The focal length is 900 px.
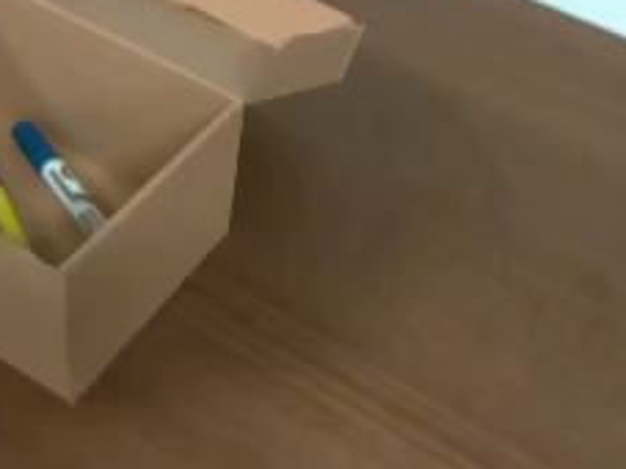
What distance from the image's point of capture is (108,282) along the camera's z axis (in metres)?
0.40

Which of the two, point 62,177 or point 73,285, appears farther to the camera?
point 62,177

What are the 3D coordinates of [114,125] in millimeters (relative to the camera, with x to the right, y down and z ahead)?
(-111, -62, 503)

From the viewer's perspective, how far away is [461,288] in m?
0.51

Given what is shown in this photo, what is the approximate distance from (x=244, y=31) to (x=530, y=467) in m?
0.31

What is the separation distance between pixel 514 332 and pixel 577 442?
0.07 metres

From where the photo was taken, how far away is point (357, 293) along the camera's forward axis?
1.643 ft

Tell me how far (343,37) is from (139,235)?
0.20 m

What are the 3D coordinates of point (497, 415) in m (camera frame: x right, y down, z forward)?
(0.094, 0.091, 0.464)

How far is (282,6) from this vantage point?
558mm

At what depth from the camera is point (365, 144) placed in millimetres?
578

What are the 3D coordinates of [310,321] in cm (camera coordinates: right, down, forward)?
(-0.1, 4.5, 48.4)

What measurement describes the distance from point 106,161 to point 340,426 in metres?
0.21

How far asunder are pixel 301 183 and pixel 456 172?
103mm

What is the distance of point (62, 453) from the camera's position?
419 millimetres

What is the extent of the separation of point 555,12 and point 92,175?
404 mm

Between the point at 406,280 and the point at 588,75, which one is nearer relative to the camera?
the point at 406,280

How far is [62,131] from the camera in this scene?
53.1cm

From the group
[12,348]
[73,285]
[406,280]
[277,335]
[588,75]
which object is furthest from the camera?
[588,75]

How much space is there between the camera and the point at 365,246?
524 mm

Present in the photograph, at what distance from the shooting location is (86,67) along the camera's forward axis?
1.580 feet

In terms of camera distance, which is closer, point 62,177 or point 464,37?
point 62,177

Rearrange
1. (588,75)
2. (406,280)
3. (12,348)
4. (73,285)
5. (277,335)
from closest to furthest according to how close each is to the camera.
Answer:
1. (73,285)
2. (12,348)
3. (277,335)
4. (406,280)
5. (588,75)
